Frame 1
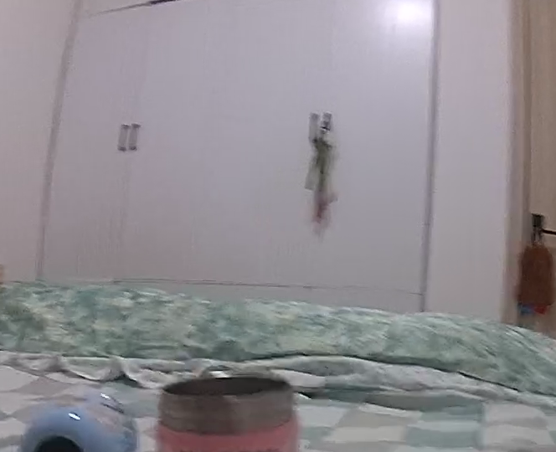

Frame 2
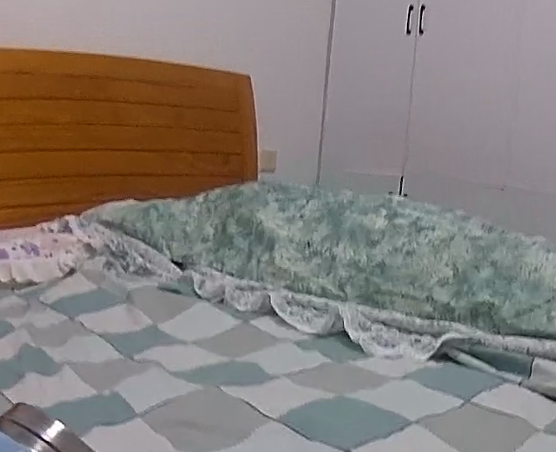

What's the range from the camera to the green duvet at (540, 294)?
Maybe 3 ft.

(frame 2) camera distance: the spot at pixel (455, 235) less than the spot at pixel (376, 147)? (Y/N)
Y

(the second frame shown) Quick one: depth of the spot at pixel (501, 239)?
The spot at pixel (501, 239) sits about 3 ft away.

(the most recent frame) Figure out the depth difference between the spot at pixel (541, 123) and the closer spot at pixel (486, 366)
Looks like 4 ft.

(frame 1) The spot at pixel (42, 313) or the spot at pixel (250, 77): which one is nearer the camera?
The spot at pixel (42, 313), I think.

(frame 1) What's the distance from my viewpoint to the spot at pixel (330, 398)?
I'd estimate 3 ft.

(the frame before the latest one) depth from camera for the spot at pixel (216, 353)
The depth is 4 ft.

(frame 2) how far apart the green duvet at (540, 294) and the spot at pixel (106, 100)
5 ft or so.

